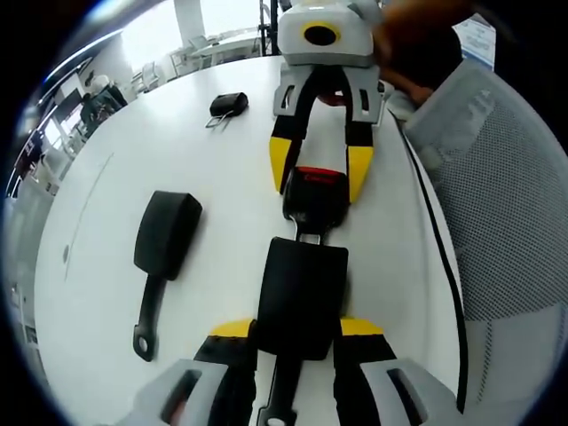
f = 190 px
what is distance of the spot at x=248, y=297 to the camera
Give it in cm.
Answer:
13.0
What is the depth value of the spot at x=358, y=336? Give it in cm.
Answer:
7.7
What's the z-distance of the spot at x=148, y=278 from the camera? Give it in cm.
Answer:
13.0
depth of the spot at x=403, y=223
Give it in cm.
Answer:
15.2
